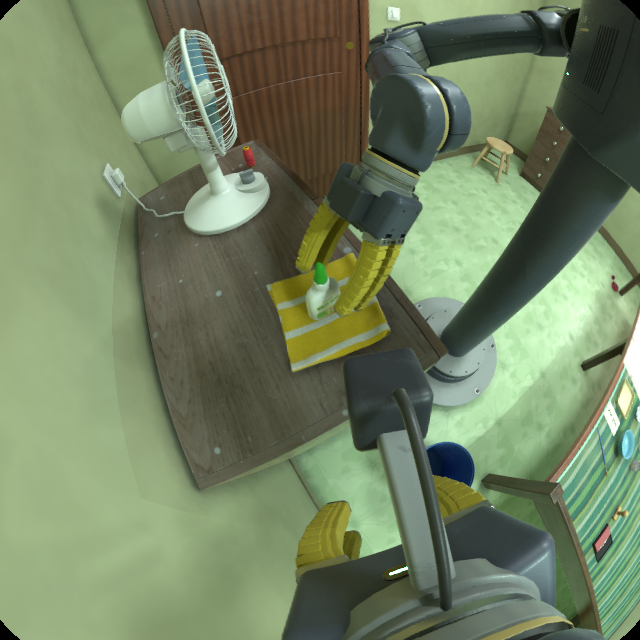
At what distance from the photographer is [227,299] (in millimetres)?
427

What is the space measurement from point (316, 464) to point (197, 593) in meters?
0.910

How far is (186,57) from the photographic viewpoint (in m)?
0.187

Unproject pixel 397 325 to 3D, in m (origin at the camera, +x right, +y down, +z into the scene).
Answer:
(0.116, 0.008, 0.383)

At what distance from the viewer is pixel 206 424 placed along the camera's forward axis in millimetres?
341

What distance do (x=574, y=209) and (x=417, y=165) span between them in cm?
38.7

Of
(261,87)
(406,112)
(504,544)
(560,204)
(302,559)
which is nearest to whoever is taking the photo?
(504,544)

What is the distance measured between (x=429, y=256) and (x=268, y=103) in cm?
118.0

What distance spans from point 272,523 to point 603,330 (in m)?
2.196

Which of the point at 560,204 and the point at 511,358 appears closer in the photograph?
the point at 560,204

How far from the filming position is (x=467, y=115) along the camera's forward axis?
163 mm

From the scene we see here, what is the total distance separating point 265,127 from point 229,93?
37.13 inches

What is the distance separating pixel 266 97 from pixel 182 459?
1370 mm

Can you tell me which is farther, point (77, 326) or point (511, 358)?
point (511, 358)

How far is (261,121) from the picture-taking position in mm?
1003

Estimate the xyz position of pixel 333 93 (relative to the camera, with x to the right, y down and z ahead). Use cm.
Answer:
(7.0, -117.1, 101.4)

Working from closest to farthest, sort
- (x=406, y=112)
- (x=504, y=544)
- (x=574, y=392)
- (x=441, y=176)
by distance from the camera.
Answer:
(x=504, y=544) → (x=406, y=112) → (x=574, y=392) → (x=441, y=176)

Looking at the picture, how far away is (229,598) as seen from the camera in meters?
0.182

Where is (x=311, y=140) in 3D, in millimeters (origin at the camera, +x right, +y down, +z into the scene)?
(-47, -988, 1225)

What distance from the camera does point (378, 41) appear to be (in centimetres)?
27.6

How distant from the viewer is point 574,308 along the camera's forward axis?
116.7 centimetres

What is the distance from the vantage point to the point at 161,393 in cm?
37.6

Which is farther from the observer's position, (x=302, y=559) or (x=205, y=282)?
(x=205, y=282)
